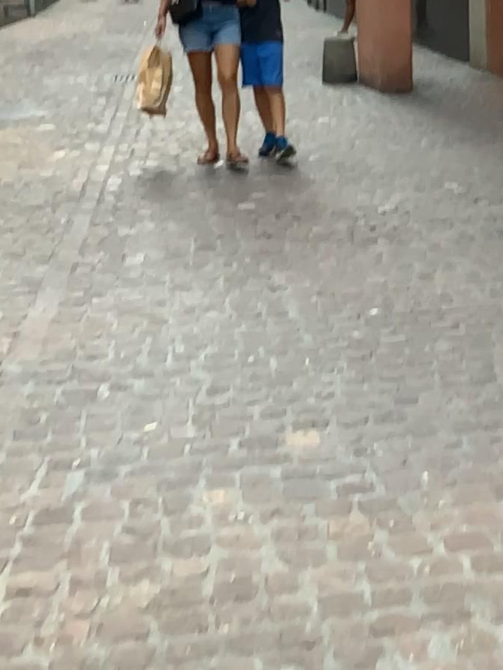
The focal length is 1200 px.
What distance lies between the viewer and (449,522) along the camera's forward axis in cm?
281

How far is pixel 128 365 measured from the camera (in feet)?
13.0

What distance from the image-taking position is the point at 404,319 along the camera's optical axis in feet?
14.1

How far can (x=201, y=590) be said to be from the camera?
2.61 m

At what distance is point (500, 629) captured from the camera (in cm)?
237

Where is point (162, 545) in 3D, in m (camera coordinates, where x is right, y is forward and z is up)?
(-0.20, 2.81, -0.47)

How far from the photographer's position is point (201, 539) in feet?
9.25

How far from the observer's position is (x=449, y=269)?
16.0 ft

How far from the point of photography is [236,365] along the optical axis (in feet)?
12.9

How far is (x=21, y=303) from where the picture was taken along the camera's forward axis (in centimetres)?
469
